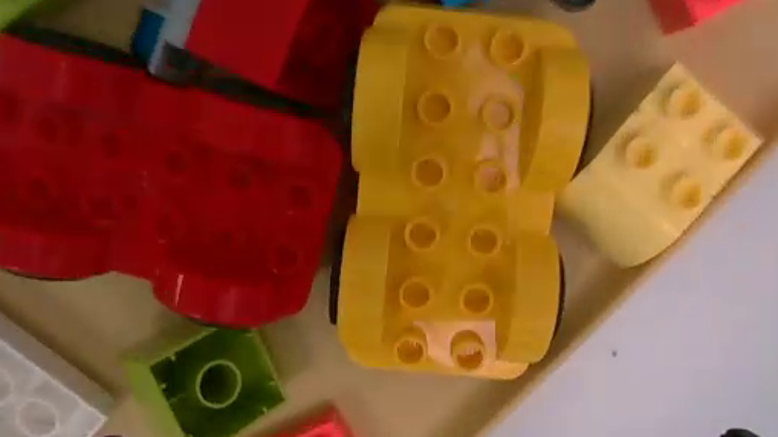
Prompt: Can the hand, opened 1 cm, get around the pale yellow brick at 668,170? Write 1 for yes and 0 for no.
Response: 0

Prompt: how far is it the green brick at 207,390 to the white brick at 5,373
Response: 6.1 cm

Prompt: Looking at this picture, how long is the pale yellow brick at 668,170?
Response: 4.8 cm

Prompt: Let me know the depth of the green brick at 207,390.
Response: 17.1 cm

